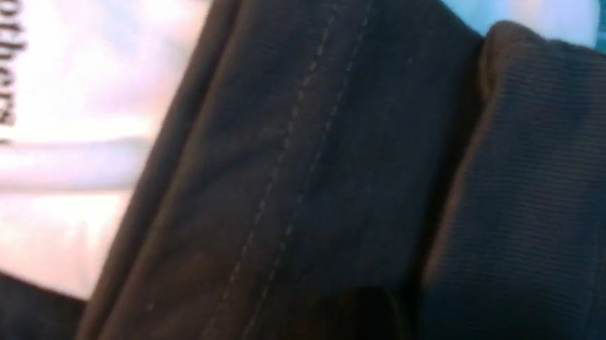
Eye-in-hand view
Please tell me the depth of pixel [415, 129] as seen from the camera. Answer in centimeters. Estimated at 11.2 cm.
Distance of pixel [160, 323] from the lens? Answer in centimeters. Looks like 9.8 cm.
Estimate the camera's range to pixel [575, 336]. Answer in centimeters. Around 11.8 cm.
I want to know how far pixel [320, 172] is from the camera. Answer in centimeters. Somewhere near 10.2 cm.
